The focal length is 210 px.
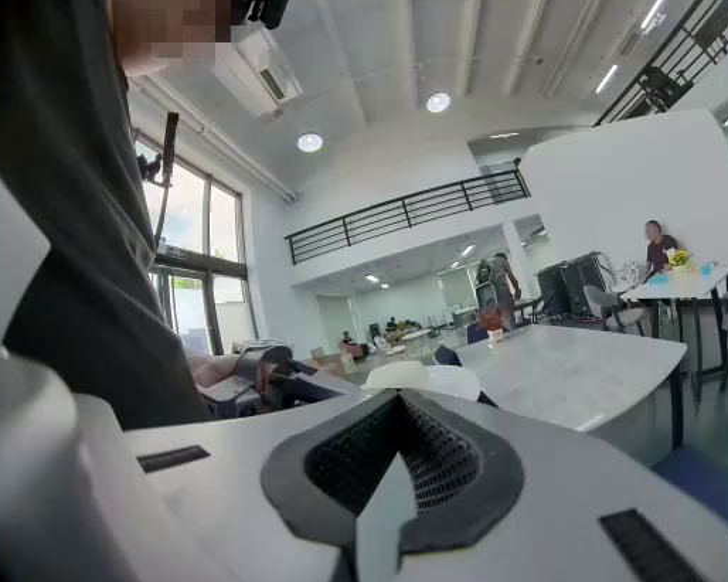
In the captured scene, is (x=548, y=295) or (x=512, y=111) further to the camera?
(x=512, y=111)

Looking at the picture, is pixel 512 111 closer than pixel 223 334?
No

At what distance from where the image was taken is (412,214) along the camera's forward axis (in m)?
4.598

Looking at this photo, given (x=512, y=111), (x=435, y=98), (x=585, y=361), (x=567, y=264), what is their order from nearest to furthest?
(x=585, y=361)
(x=567, y=264)
(x=435, y=98)
(x=512, y=111)

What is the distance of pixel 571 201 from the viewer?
2569 millimetres

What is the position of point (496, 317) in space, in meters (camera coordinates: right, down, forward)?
(0.807, 0.172, 1.154)

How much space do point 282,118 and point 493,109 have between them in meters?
5.382

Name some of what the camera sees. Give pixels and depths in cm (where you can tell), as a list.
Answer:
- table (567, 361): 57.1 cm
- plate (425, 380)

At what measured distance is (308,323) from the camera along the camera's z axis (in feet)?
17.496

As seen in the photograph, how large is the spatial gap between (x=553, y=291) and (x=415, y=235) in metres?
2.943

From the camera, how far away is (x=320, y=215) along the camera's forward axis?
5159mm

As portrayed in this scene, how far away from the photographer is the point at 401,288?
708.7cm

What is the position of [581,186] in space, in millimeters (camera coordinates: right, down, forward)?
(3538, -1771, 2225)

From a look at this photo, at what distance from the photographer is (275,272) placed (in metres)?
4.666

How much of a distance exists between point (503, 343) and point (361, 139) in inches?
228.18

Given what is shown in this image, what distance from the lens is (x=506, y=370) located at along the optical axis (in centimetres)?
75.2

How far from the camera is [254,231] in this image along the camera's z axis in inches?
167.80

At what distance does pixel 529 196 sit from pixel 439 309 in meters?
4.312
